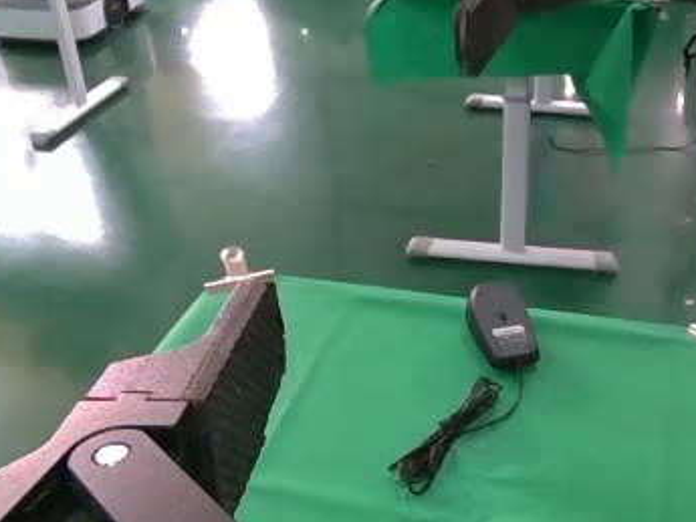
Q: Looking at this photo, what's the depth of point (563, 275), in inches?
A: Roughly 92.7 inches.
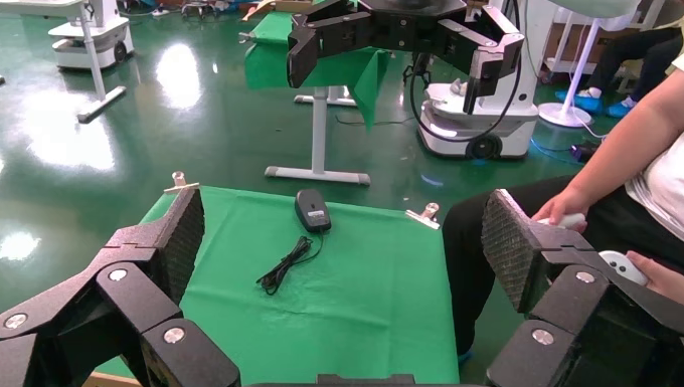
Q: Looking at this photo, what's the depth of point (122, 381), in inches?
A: Roughly 20.9 inches.
